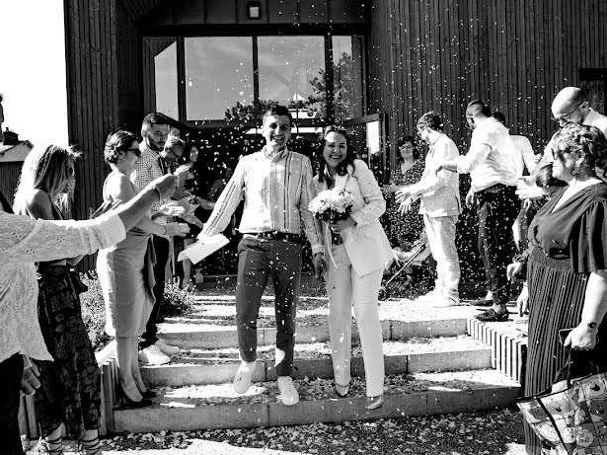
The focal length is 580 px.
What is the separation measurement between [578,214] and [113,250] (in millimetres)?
3063

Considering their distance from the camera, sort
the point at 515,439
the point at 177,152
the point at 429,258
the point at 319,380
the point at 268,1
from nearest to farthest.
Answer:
1. the point at 515,439
2. the point at 319,380
3. the point at 177,152
4. the point at 429,258
5. the point at 268,1

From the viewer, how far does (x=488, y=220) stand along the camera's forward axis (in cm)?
608

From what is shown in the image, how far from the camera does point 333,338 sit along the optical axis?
4.68 meters

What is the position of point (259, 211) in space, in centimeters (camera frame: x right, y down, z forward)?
(-36, -12, 456)

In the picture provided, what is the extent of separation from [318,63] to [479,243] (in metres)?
5.74

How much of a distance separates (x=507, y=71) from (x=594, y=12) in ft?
6.19

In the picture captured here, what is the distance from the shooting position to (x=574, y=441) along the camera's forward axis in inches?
129

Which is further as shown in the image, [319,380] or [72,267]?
[319,380]

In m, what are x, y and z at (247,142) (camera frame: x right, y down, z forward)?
(-1.00, -1.49, 10.17)

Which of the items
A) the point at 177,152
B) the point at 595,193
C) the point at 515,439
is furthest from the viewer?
the point at 177,152

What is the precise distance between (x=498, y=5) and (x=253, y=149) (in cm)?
475

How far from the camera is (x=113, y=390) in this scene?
14.6ft

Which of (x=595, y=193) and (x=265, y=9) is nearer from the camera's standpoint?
(x=595, y=193)

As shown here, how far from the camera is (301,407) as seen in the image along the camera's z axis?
14.9ft

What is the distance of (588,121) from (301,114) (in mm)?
6007

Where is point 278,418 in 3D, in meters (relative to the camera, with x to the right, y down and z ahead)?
(-0.20, 1.51, 4.50)

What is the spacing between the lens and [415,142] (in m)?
8.75

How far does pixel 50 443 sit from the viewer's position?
3475 millimetres

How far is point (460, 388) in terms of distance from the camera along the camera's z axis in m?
4.87

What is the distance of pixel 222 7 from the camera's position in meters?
10.2

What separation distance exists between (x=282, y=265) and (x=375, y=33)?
6939 millimetres
